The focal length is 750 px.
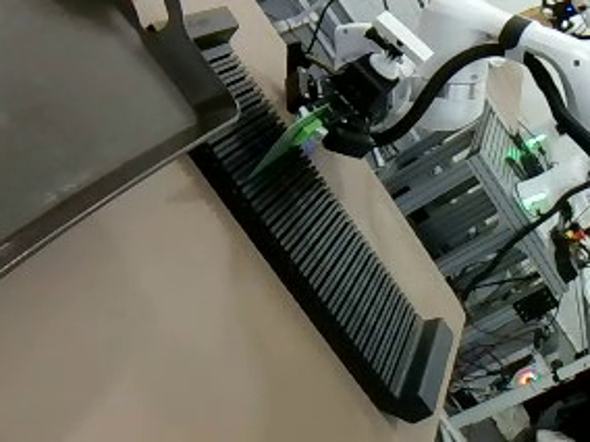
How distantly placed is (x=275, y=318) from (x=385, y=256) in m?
0.287

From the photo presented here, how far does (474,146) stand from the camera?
2.471m

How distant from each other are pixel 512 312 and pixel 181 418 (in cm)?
231.5

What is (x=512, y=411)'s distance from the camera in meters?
3.213

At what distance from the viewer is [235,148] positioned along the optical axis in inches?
30.17

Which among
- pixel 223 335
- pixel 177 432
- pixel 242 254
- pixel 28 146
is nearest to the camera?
pixel 28 146

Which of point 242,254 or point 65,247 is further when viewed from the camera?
point 242,254

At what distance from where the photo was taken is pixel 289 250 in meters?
0.745

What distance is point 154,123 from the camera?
0.580 metres

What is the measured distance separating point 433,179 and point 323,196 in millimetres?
1794

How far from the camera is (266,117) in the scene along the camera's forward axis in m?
0.863

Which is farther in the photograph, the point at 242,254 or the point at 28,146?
the point at 242,254

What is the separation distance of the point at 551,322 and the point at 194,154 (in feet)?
7.607

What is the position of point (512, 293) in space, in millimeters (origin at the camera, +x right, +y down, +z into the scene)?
(773, 252, 2607)

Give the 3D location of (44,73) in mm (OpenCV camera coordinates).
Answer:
(-178, -107, 511)

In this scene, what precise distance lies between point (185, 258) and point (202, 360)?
3.78 inches

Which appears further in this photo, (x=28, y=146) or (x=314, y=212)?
(x=314, y=212)

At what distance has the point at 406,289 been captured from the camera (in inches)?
37.60

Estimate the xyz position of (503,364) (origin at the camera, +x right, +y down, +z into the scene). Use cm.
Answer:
(83.6, 56.8, 290.2)

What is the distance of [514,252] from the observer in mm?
2523

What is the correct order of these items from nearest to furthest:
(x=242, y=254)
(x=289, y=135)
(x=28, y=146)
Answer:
(x=28, y=146)
(x=242, y=254)
(x=289, y=135)

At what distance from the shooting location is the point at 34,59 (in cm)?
51.0

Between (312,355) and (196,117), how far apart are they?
25.3cm
